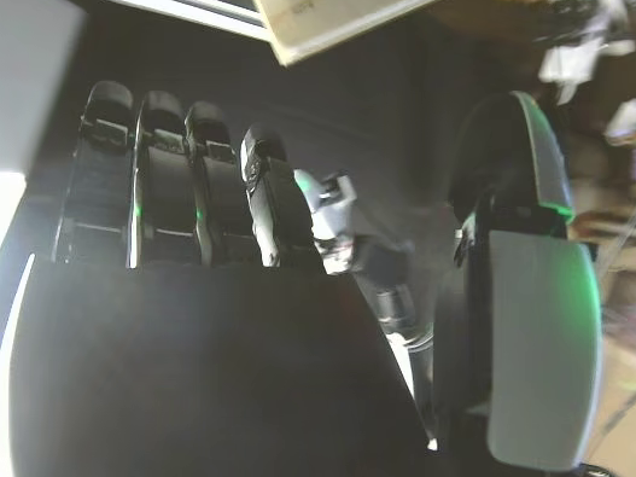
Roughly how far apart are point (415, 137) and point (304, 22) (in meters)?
0.66

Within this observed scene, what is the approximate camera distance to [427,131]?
867 millimetres

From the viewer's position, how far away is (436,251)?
0.90 m

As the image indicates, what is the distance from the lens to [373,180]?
2.732 feet

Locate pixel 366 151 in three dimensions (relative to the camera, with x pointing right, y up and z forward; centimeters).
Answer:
(10.1, 18.3, 81.8)

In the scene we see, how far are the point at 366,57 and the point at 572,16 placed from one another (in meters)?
0.36

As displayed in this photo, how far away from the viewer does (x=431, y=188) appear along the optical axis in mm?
890

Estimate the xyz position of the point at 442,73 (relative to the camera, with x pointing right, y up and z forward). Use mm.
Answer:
(274, 365, 856)

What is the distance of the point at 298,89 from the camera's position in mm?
755

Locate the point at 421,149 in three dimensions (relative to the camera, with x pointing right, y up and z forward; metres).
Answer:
(0.231, 0.199, 0.870)

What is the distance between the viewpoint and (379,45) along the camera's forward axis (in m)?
0.80

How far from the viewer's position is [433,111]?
865 millimetres

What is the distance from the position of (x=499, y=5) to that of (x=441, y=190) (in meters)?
0.44

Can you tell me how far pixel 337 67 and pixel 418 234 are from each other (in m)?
0.40

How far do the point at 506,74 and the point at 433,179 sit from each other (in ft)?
1.02

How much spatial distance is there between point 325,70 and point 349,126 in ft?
0.39

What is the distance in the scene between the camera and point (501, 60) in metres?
0.90

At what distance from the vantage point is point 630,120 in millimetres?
697
